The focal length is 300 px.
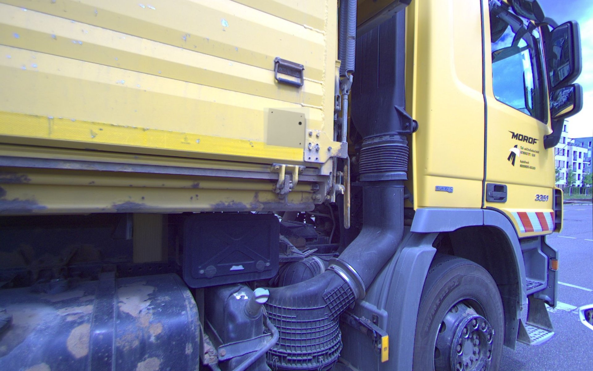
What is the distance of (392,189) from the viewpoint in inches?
64.2

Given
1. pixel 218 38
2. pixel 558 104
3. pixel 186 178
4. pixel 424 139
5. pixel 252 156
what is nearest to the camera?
pixel 218 38

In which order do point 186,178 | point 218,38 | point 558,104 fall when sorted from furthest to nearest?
point 558,104 → point 186,178 → point 218,38

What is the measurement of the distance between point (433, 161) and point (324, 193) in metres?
1.22

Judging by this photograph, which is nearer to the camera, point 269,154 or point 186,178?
point 186,178

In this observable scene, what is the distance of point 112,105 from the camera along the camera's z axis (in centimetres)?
118

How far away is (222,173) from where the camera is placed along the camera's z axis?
4.02 feet

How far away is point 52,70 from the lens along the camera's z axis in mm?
1049

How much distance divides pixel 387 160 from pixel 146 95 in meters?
1.16

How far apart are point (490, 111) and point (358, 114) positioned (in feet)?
2.88

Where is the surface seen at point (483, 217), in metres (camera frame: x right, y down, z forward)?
(1.17, 0.18, 1.93)

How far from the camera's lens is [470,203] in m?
1.80

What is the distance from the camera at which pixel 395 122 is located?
1.65m

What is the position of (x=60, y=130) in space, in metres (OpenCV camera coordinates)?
(-0.84, -0.20, 1.07)

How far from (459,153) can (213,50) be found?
4.54 ft

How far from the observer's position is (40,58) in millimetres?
1041

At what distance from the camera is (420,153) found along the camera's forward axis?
1751 mm

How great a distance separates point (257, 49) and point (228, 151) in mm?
479

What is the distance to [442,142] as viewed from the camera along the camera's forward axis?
1.76 m

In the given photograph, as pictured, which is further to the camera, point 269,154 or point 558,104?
point 558,104

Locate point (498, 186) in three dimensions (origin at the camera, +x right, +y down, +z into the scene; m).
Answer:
(1.35, -0.01, 2.05)

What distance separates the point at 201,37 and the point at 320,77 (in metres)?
0.52

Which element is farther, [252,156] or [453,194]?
[453,194]
